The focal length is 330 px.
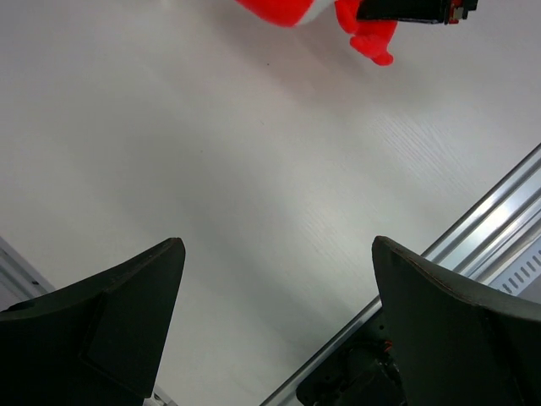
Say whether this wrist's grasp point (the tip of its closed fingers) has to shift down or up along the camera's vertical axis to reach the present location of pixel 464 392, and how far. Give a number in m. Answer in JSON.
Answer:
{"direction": "down", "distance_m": 0.025}

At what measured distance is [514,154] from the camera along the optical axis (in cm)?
43.5

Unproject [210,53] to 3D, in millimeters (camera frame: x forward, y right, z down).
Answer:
(420, -83, -192)

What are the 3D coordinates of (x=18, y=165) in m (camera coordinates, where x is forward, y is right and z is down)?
(0.425, -0.334, -0.050)

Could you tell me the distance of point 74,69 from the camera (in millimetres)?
418

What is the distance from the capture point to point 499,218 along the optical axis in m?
0.44

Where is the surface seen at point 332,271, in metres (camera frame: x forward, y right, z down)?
(0.443, 0.077, 0.090)

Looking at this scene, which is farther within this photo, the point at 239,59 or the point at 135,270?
the point at 239,59

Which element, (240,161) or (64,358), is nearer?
(64,358)

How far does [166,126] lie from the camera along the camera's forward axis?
16.77 inches

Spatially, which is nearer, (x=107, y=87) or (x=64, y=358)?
(x=64, y=358)

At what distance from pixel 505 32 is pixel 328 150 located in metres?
0.28

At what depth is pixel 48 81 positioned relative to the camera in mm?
419

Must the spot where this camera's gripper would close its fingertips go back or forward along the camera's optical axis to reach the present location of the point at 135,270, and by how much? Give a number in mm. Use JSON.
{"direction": "back", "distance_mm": 46}

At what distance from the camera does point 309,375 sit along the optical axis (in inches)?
17.63

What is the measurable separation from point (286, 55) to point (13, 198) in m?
0.40

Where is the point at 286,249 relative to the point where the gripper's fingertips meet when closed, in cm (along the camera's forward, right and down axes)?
(29.0, 1.4, 4.1)

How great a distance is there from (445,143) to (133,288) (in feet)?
1.45

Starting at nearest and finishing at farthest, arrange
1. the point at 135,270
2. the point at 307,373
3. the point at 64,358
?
1. the point at 64,358
2. the point at 135,270
3. the point at 307,373

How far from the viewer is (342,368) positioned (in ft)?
1.43

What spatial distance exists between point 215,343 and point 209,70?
0.36 m

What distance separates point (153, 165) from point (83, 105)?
0.387ft

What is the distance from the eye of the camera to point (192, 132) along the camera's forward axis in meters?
0.43

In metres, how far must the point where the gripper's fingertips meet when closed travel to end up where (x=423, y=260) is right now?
0.06

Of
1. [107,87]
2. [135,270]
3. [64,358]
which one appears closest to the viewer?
[64,358]

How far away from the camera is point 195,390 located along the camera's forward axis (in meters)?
0.45

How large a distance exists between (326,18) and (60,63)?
34.6cm
